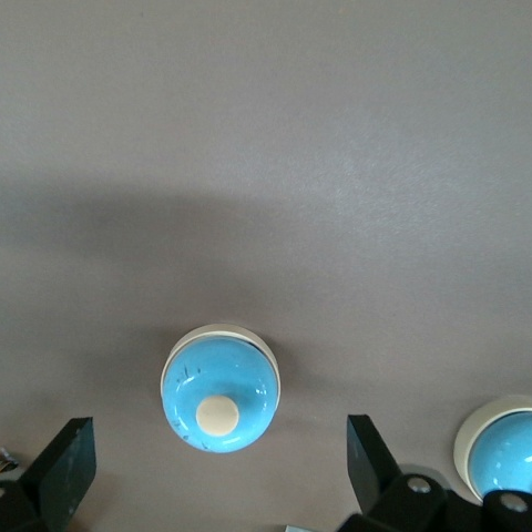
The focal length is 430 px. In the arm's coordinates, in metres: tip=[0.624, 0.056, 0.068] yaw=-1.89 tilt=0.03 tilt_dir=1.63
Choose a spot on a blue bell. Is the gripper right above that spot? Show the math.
Blue bell: at (221, 388)
Where the gripper would land: (227, 382)
Offset right in the image ~ -0.003 m
Offset up in the image ~ -0.002 m
Image right, in the arm's axes = (cos(yaw), sin(yaw)) = (cos(-1.89), sin(-1.89)) = (-0.314, -0.949)
Image up, in the arm's axes = (-sin(yaw), cos(yaw)) = (0.949, -0.314)
Move = offset right * image right + offset up * image up = -0.003 * (-0.314, -0.949) + (-0.002) * (0.949, -0.314) = (-0.001, 0.003) m
New position = tip + move = (0.624, 0.056) + (-0.001, 0.003) = (0.623, 0.059) m
Length of the move = sqrt((-0.001)**2 + 0.003**2) = 0.003 m
Lined up (within 0.02 m)? 0.003 < 0.02, so yes
